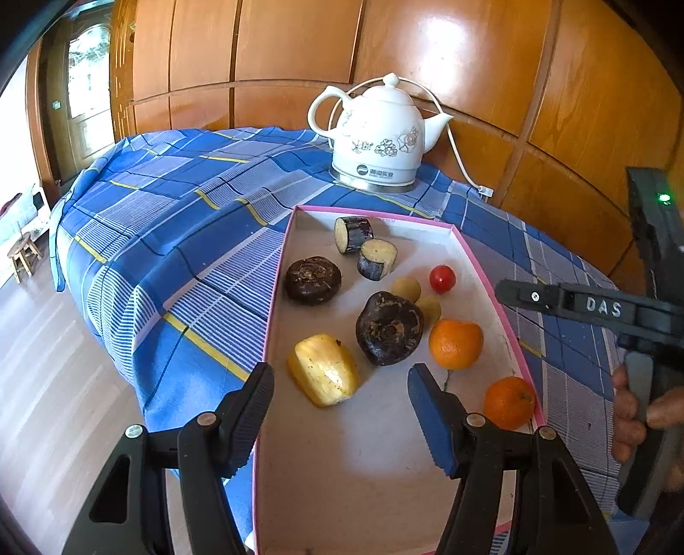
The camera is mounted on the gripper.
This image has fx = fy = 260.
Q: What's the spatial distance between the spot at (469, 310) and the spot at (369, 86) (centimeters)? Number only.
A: 51.1
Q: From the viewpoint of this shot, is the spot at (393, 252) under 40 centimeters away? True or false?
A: true
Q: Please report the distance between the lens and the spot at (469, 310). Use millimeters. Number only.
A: 230
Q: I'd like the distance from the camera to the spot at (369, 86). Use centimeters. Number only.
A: 42.6
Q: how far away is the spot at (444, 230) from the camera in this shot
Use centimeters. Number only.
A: 28.4
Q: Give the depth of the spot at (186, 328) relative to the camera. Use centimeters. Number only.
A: 17.9
